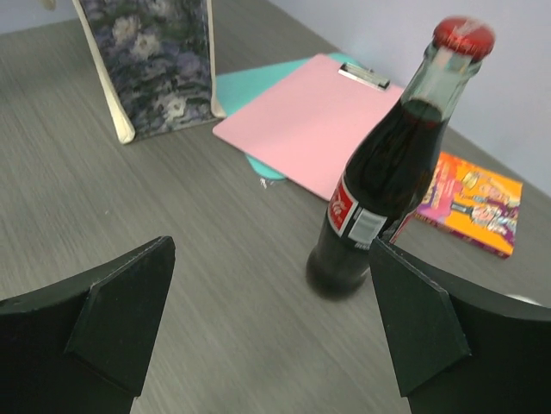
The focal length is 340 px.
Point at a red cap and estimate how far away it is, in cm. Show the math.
Pixel: (466, 34)
Edge pixels: (438, 26), (494, 45)
Apparent size = √((494 - 438)² + (45 - 26)²) = 59 px
Actual size ≈ 2.7 cm
Distance = focal length · actual size / apparent size = 340 · 2.7 / 59 = 15.6 cm
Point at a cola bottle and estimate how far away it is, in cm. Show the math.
Pixel: (383, 185)
Edge pixels: (366, 138), (433, 171)
Apparent size = √((433 - 366)² + (171 - 138)²) = 75 px
Actual size ≈ 4.8 cm
Distance = focal length · actual size / apparent size = 340 · 4.8 / 75 = 21.8 cm
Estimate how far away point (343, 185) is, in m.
0.248
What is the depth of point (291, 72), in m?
0.610
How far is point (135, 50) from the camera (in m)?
0.407
